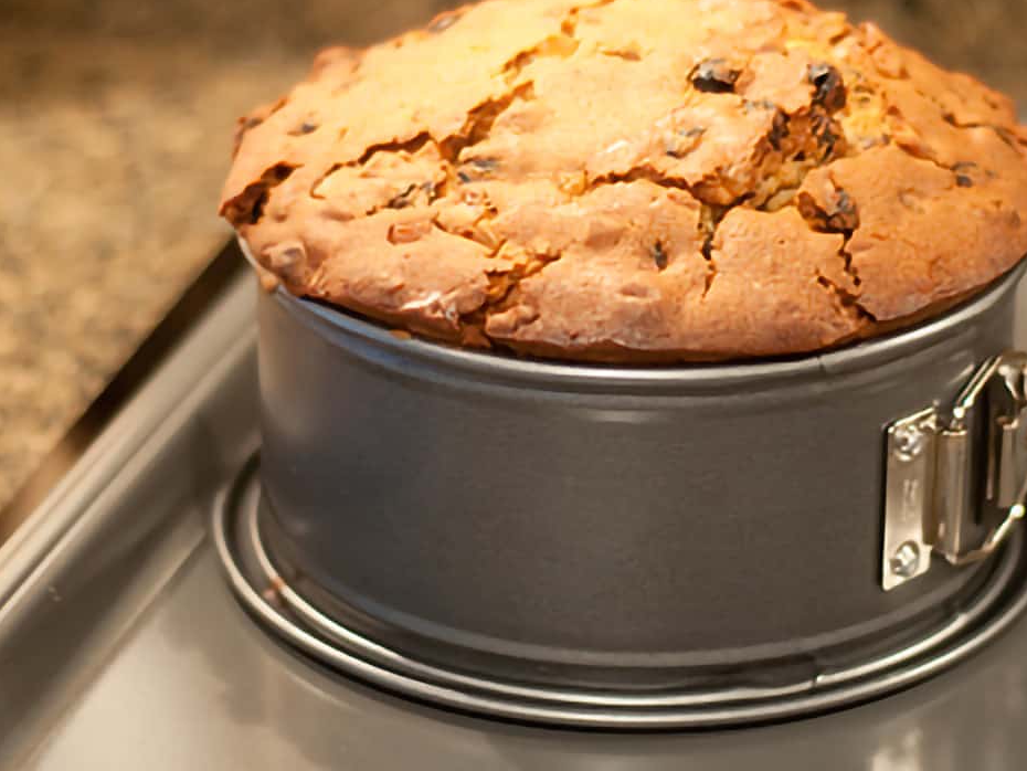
the metal cake pan at pixel [602, 499] depth (from camera): 25.8 inches
the metal latch clasp at pixel [970, 461] depth from viewpoint: 27.3 inches
distance camera to the cracked cake crust at pixel [638, 178]: 26.5 inches
the spot at pixel [806, 95] distance from lens: 27.3 inches
distance between the metal latch clasp at pixel [970, 461] and the cracked cake crust at pixel [638, 178]: 4.2 inches
the spot at pixel [634, 146] distance to camera: 26.7 inches
the spot at pixel [139, 621] depth: 28.5 inches
